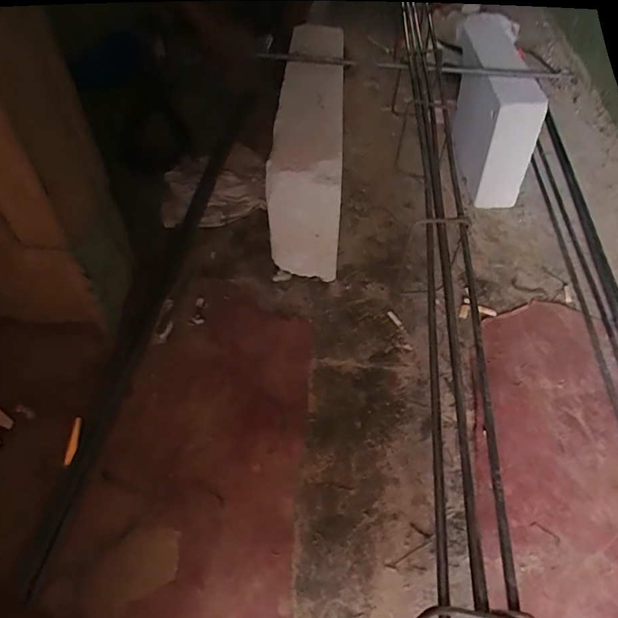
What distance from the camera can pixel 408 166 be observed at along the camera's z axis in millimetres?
842

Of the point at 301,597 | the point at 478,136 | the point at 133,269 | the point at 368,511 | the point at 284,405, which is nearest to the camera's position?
the point at 301,597

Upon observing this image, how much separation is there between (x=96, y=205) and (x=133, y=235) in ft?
0.38

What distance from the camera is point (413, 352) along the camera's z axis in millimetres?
698

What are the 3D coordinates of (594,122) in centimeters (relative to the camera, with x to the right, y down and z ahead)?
(71.4, -46.9, 120.8)

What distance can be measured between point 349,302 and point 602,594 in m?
0.47

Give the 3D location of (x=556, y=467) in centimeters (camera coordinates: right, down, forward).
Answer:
(29.8, 19.1, 58.2)

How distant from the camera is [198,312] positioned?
742 millimetres

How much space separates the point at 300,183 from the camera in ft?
2.09

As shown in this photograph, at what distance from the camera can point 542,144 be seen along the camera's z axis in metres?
1.11

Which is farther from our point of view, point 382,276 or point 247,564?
point 382,276

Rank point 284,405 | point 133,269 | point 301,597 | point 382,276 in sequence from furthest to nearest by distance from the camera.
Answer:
point 382,276, point 133,269, point 284,405, point 301,597

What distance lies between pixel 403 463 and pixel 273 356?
0.742ft

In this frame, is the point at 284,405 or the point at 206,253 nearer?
the point at 284,405

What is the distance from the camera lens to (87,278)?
592 millimetres

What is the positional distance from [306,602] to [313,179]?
0.49 m

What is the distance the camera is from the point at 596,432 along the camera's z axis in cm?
61.6

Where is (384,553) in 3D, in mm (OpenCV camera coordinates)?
(82, 264, 522)

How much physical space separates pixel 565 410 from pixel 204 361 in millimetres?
490

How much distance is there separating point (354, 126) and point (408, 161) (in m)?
0.26

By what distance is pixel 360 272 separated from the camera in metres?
0.81

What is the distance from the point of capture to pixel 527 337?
0.73m

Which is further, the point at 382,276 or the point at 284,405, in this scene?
the point at 382,276
